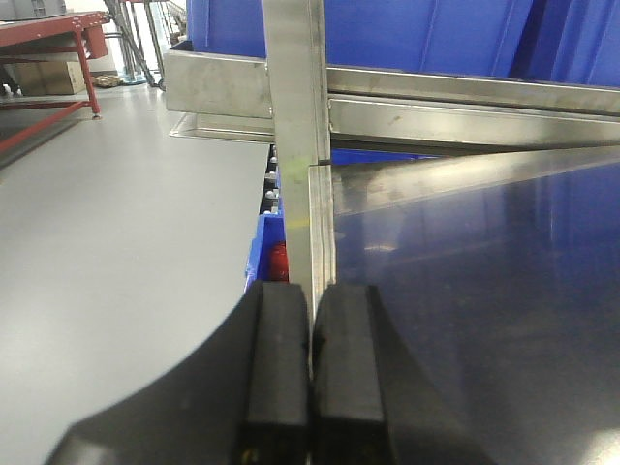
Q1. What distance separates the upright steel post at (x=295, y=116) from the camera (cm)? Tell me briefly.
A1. The camera sees the upright steel post at (x=295, y=116) at a depth of 54 centimetres.

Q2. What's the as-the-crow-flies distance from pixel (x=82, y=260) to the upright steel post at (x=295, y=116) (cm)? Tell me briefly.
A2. As the crow flies, pixel (x=82, y=260) to the upright steel post at (x=295, y=116) is 150 centimetres.

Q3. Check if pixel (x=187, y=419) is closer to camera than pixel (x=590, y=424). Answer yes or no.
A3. Yes

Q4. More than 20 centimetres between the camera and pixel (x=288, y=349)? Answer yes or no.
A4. No

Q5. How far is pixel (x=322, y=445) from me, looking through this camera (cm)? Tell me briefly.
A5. The distance from the camera to pixel (x=322, y=445) is 8 centimetres.

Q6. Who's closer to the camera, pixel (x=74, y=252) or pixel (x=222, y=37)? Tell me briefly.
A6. Of pixel (x=74, y=252) and pixel (x=222, y=37), the shallower in depth is pixel (x=222, y=37).

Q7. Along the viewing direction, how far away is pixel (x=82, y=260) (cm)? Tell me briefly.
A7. Pixel (x=82, y=260) has a depth from the camera of 177 centimetres.

